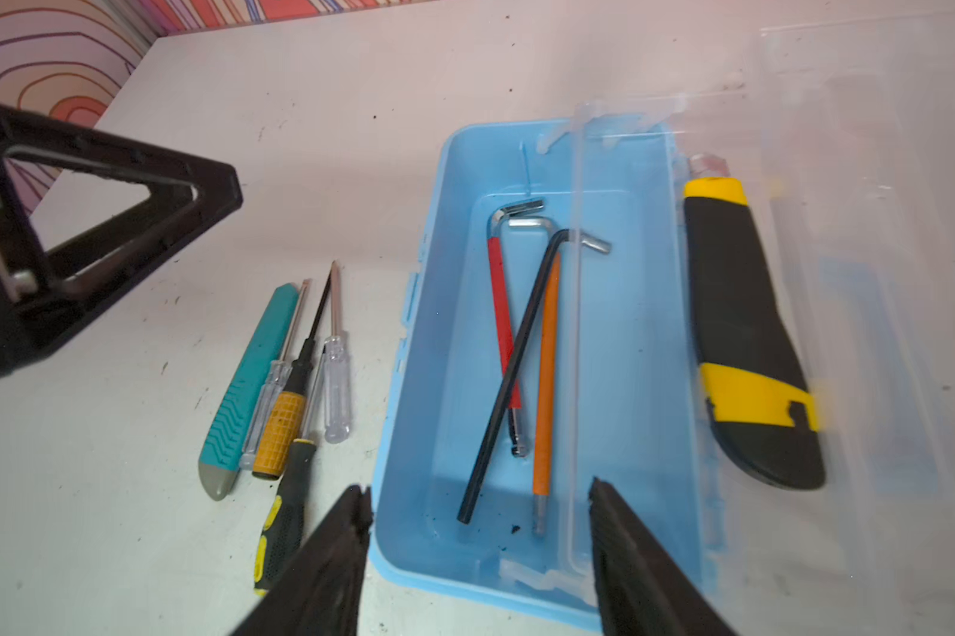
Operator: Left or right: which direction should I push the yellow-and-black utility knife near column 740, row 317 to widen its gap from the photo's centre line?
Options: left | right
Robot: right
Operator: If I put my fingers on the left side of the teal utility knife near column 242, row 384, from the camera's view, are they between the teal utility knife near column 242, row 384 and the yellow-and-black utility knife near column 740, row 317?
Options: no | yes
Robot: no
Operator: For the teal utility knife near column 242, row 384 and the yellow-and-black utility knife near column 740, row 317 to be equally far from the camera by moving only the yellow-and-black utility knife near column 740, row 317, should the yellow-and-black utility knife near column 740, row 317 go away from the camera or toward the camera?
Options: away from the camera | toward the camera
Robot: away from the camera
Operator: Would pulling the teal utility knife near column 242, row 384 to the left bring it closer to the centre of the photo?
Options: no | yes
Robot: no
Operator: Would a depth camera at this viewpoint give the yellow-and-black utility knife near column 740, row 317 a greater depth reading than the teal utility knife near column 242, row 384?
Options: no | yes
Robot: no
